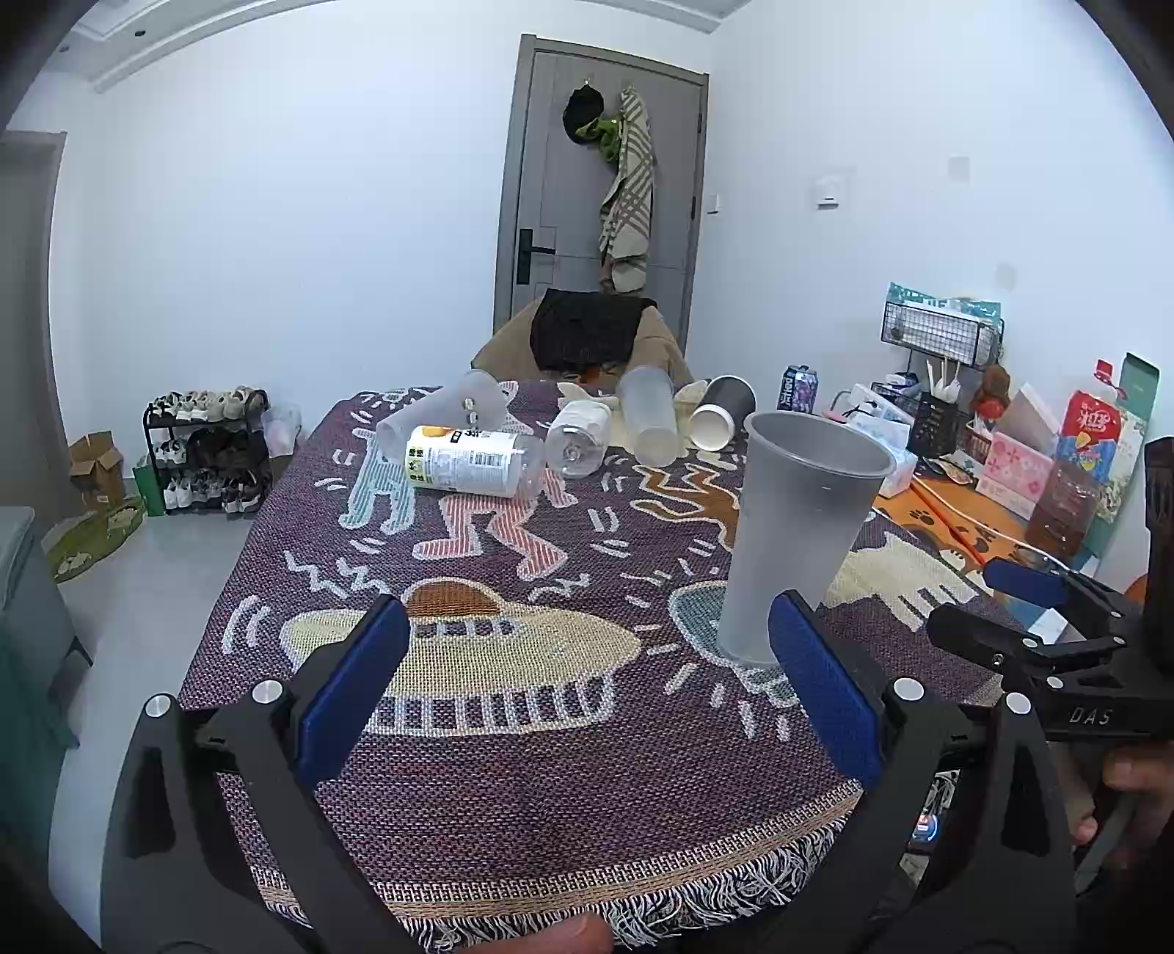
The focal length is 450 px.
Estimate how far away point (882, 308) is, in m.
0.978
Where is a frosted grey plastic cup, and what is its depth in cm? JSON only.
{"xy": [813, 481], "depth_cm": 19.0}
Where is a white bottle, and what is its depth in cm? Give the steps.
Location: (577, 439)
Edge pixels: (548, 435), (608, 442)
Apparent span = sqrt((608 - 548)^2 + (442 - 435)^2) = 60 px
Actual span ≈ 6.6 cm
Depth = focal length * actual span / apparent span = 450 * 6.6 / 60 = 49.5 cm
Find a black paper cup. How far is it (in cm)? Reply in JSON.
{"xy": [719, 419], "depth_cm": 58.4}
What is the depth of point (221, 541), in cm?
138.4
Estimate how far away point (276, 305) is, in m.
1.473
